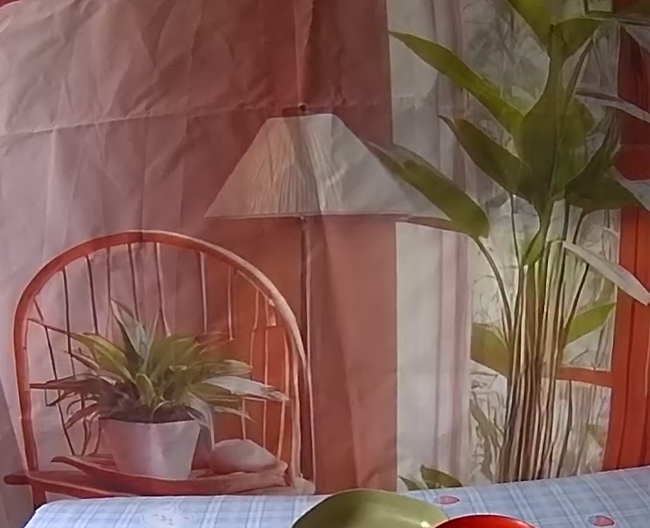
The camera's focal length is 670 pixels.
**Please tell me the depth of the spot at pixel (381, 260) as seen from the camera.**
It's 79.0 cm away.

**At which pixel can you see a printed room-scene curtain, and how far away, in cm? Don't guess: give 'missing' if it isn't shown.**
(217, 161), 77.4 cm

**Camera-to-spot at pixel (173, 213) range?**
It's 78.8 cm away.

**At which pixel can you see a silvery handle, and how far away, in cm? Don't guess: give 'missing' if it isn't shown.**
missing

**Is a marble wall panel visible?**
No.

